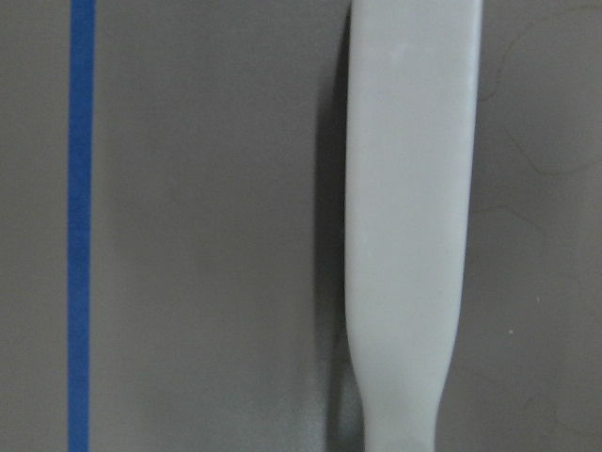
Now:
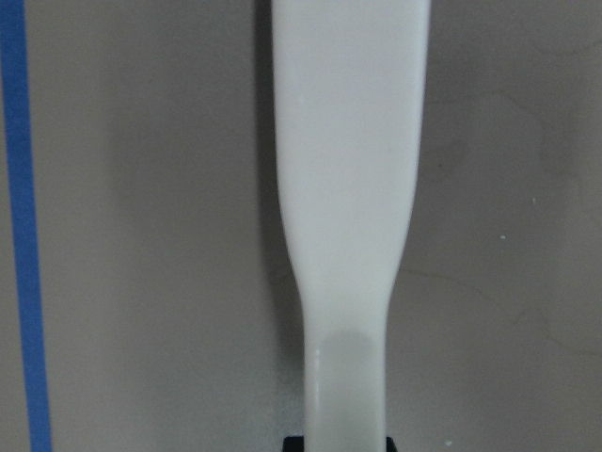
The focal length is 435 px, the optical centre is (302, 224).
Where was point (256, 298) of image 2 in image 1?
[286, 386]
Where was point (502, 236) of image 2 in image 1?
[510, 331]
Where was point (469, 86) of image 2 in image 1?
[477, 201]
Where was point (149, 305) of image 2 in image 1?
[188, 393]
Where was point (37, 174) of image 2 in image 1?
[93, 278]
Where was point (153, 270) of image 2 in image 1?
[193, 362]
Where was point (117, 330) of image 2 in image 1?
[158, 416]
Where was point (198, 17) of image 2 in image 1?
[240, 146]
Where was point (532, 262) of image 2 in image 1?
[538, 353]
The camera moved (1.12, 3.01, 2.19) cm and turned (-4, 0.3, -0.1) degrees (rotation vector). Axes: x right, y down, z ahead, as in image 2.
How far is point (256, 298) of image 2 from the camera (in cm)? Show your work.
Same point in image 1: (286, 386)
Lens distortion: small
Without the rotation = (286, 386) rotated by (4, -0.3, 0.1) degrees = (284, 352)
Disparity in y = 352 - 298 = 54 px
Pixels from centre = 352 - 224 = 128 px
Depth = (focal length · move down - pixels from centre · move ahead) / disparity = (435 · 3.01 - 128 · 2.19) / 54 = (1309.35 - 280.32) / 54 = 1029.03 / 54 = 19.1 cm
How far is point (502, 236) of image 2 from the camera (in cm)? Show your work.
Same point in image 1: (510, 331)
Lens distortion: small
Without the rotation = (510, 331) rotated by (4, -0.3, 0.1) degrees = (504, 299)
Disparity in y = 299 - 236 = 63 px
Pixels from centre = 299 - 224 = 75 px
Depth = (focal length · move down - pixels from centre · move ahead) / disparity = (435 · 3.01 - 75 · 2.19) / 63 = (1309.35 - 164.25) / 63 = 1145.1 / 63 = 18.2 cm
